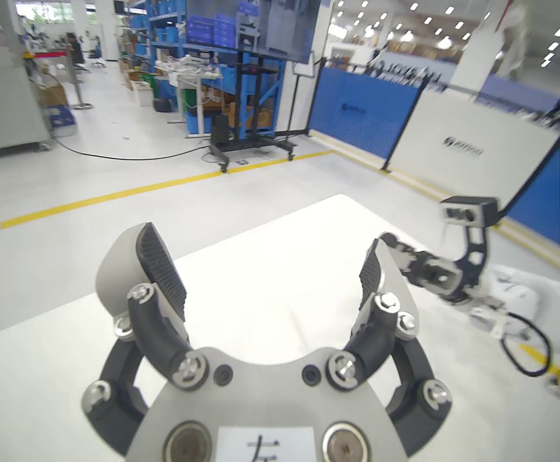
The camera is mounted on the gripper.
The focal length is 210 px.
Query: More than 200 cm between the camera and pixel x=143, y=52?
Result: yes
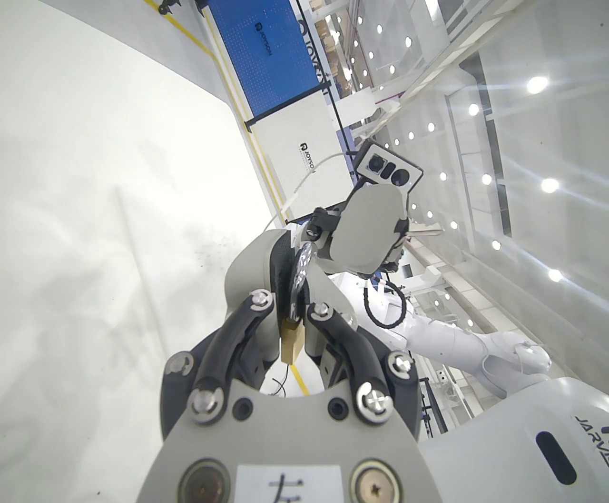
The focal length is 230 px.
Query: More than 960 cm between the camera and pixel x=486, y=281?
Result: no
